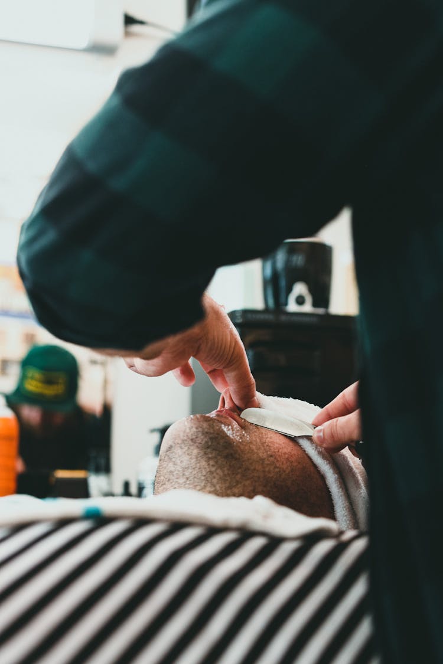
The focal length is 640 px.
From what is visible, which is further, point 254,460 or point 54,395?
point 54,395

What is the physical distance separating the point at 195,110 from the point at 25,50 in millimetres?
2482

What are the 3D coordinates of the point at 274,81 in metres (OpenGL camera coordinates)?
(0.04, 0.19, -0.48)

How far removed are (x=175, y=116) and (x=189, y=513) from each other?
357mm

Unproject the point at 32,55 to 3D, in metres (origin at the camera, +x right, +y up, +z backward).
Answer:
(-0.79, 1.15, -2.66)

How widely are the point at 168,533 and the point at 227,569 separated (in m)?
0.06

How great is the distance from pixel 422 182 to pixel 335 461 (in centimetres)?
91

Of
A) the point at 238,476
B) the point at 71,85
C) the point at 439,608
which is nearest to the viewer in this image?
the point at 439,608

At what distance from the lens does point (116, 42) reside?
2490mm

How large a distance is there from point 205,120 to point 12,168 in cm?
276

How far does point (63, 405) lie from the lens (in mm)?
2602

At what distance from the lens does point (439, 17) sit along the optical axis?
0.48m

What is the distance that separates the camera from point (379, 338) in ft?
1.67

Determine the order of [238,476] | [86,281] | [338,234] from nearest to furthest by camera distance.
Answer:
[86,281]
[238,476]
[338,234]

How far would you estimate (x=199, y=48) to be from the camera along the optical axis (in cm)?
49

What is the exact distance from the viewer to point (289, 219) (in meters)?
0.54

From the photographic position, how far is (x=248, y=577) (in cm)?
57

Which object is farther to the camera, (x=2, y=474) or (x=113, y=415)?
(x=113, y=415)

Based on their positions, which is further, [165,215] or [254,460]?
[254,460]

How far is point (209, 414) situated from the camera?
1297 millimetres

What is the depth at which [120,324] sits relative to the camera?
0.62m

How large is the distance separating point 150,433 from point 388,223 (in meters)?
2.64

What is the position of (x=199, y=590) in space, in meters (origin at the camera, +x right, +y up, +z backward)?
(-0.02, -0.22, -0.55)
